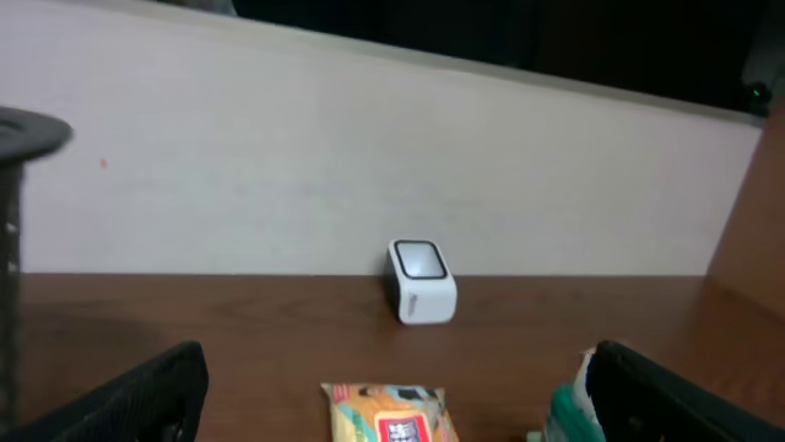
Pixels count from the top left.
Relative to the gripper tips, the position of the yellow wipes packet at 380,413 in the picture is lower.
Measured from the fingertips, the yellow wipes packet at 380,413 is 30.3 cm away.
